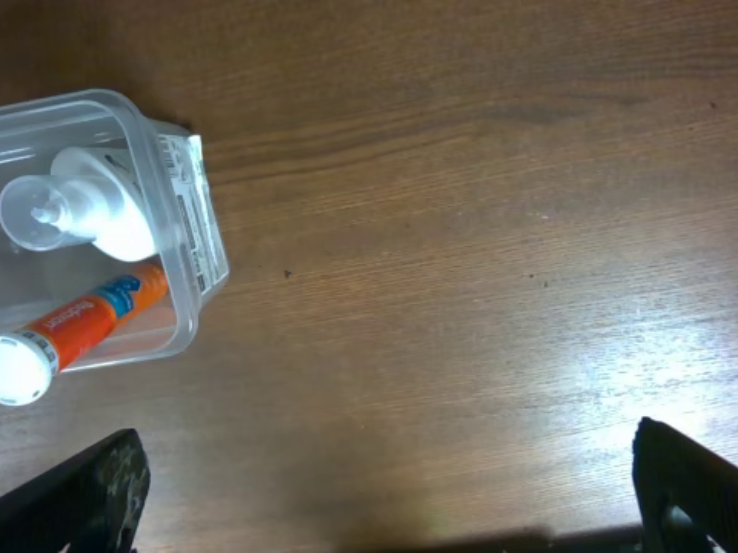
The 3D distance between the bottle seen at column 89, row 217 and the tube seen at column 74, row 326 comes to six centimetres.
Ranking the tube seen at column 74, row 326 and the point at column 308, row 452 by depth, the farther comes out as the point at column 308, row 452.
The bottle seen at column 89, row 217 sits twenty-two centimetres from the camera.
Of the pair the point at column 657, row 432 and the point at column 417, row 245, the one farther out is the point at column 417, row 245.
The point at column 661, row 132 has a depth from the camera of thirty-one centimetres.
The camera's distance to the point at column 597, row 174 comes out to thirty-two centimetres.
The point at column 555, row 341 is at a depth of thirty-five centimetres.
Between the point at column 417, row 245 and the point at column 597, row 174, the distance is twelve centimetres.
